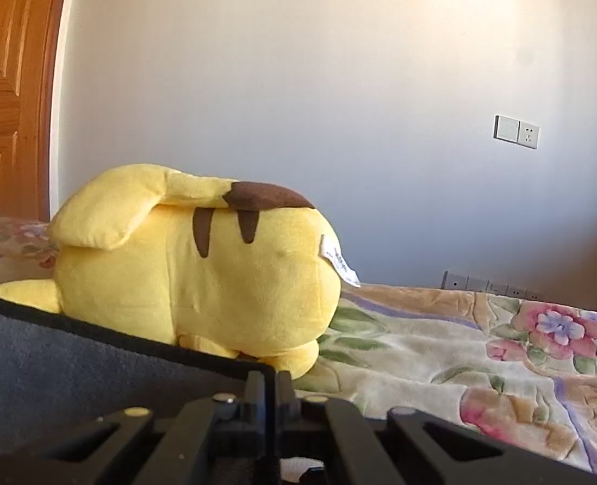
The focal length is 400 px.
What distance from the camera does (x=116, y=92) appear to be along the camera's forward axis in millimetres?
1510

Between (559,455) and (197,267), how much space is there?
481 millimetres

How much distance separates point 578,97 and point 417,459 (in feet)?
5.304

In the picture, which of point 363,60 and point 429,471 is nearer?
point 429,471

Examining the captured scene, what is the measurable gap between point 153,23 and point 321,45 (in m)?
0.702

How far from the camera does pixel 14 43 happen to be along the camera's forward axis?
122.3 cm

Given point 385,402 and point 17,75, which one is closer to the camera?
point 385,402

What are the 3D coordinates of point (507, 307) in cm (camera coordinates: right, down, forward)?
(38.9, 11.0, 66.9)

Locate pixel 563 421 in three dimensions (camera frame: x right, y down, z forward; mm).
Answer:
(344, 214, 395)

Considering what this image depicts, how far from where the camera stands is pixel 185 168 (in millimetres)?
1533

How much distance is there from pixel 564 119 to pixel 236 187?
52.93 inches

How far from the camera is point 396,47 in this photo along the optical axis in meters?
1.279

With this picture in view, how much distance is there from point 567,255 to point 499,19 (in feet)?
2.980

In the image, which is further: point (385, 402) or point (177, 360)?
point (385, 402)

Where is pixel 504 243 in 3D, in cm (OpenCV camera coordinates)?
(76.1, -1.3, 135.4)

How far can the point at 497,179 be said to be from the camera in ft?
4.301

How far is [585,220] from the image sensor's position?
1.258 m

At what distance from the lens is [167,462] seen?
0.060 m

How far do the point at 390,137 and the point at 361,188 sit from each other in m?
0.215

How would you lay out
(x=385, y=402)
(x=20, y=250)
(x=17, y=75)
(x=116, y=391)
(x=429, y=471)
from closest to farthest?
1. (x=429, y=471)
2. (x=116, y=391)
3. (x=385, y=402)
4. (x=20, y=250)
5. (x=17, y=75)

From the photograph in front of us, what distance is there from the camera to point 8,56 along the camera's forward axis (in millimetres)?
1212

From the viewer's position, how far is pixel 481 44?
121.0 centimetres

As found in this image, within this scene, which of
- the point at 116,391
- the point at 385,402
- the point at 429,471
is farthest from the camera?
the point at 385,402
